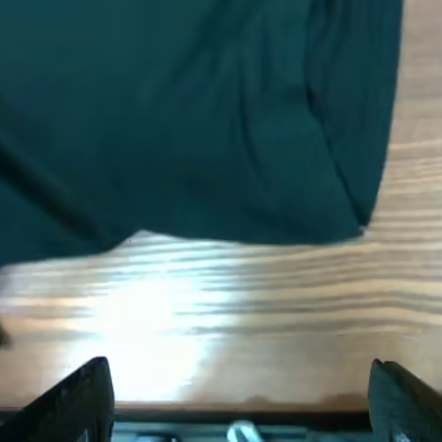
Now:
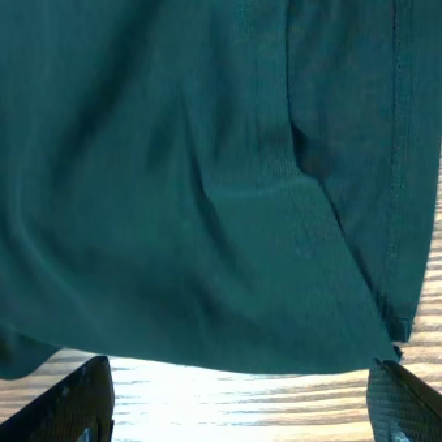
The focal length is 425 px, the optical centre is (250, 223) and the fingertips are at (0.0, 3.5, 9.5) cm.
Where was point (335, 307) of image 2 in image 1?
[325, 203]
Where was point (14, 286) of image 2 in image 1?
[111, 189]
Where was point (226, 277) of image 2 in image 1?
[257, 184]
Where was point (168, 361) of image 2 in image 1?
[216, 239]
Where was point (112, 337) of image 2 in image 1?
[179, 223]
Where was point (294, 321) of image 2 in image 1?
[298, 213]
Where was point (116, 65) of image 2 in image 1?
[198, 43]
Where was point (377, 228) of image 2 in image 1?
[353, 153]
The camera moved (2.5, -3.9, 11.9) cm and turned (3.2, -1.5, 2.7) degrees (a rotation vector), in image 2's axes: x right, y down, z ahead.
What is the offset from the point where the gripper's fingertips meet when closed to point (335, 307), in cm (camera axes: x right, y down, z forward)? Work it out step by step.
Same point in image 1: (325, 203)
Lens distortion: small
Corrected for the turn = (325, 203) rotated by (-3.2, 1.5, -2.7) degrees = (336, 223)
Parallax in y = 223 - 307 = -84 px
Pixels from centre = 223 - 223 = 0 px
Depth = (focal length * move down - pixels from centre * move ahead) / parallax = (425 * (-3.9) - 0 * 11.9) / (-84) = (-1657.5 - 0) / (-84) = -1657.5 / (-84) = 19.7 cm
Right of the camera = (x - centre x) * depth / focal length = (335 - 250) * 19.7 / 425 = 3.9 cm
Down from the camera = (y - centre y) * depth / focal length = (307 - 223) * 19.7 / 425 = 3.9 cm
From the fingertips = (right, down, depth) - fingertips = (3.9, 3.9, 19.7) - (0.0, 3.5, 9.5) = (3.9, 0.4, 10.2) cm
Between the fingers? no
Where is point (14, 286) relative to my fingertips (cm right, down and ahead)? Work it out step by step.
Same point in image 1: (111, 189)
Lens distortion: small
Corrected for the turn = (111, 189) rotated by (-3.2, 1.5, -2.7) degrees = (123, 219)
Parallax in x = 123 - 14 = 109 px
Pixels from centre = 123 - 250 = -127 px
Depth = (focal length * move right - pixels from centre * move ahead) / parallax = (425 * 2.5 - (-127) * 11.9) / 109 = (1062.5 - (-1511.3)) / 109 = 2573.8 / 109 = 23.6 cm
Right of the camera = (x - centre x) * depth / focal length = (14 - 250) * 23.6 / 425 = -13.1 cm
Down from the camera = (y - centre y) * depth / focal length = (286 - 223) * 23.6 / 425 = 3.5 cm
From the fingertips = (right, down, depth) - fingertips = (-13.1, 3.5, 23.6) - (0.0, 3.5, 9.5) = (-13.1, 0.0, 14.1) cm
Between the fingers? no
